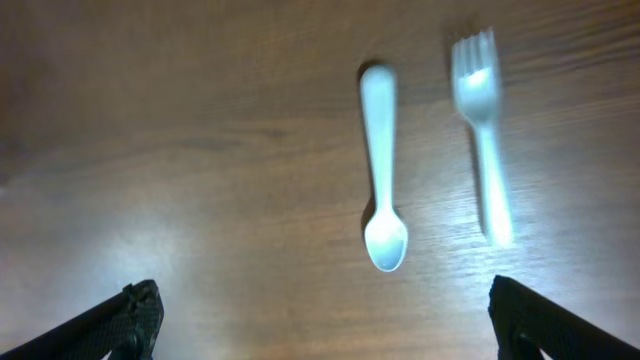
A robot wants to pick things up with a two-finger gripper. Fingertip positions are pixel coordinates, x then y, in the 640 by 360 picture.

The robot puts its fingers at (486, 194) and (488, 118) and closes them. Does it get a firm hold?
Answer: No

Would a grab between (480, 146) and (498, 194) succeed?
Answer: No

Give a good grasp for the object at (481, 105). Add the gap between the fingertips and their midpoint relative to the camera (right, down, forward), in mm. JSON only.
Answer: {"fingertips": [[459, 159], [512, 146]], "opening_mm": 36, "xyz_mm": [120, -18, 230]}

